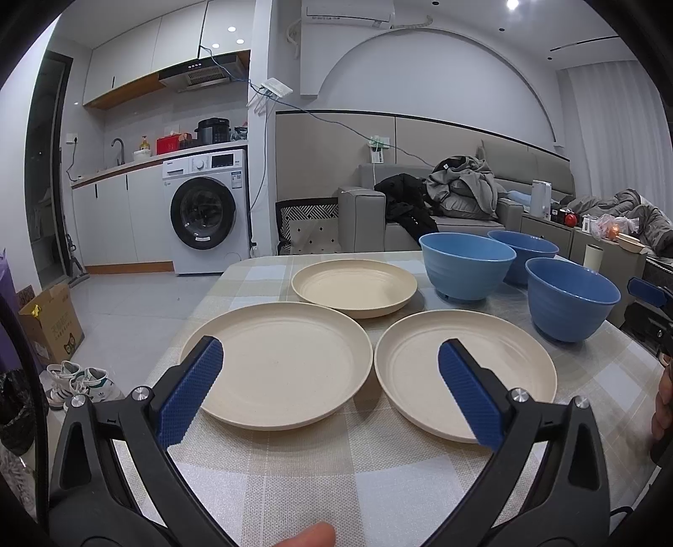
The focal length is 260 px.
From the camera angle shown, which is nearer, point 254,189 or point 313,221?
point 254,189

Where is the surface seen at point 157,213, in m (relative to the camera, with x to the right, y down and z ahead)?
(-1.529, -0.486, 1.869)

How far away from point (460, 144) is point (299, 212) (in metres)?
1.894

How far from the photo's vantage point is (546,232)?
5.204 ft

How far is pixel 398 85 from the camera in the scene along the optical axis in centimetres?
208.5

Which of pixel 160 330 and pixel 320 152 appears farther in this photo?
pixel 320 152

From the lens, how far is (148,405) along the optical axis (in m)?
0.060

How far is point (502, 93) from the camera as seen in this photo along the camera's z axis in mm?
2096

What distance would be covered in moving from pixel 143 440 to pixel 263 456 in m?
0.180

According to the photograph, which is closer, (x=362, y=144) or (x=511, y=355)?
(x=511, y=355)

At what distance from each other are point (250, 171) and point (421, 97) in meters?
1.934

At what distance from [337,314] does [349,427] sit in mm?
173

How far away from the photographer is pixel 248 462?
0.170m

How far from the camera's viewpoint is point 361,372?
0.266m

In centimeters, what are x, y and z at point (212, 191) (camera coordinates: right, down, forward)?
(-90.5, -59.0, 177.8)

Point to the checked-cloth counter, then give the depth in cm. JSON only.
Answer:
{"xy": [337, 476], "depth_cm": 16.1}

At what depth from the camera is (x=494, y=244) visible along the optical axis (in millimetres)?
475

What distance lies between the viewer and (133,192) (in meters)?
1.783
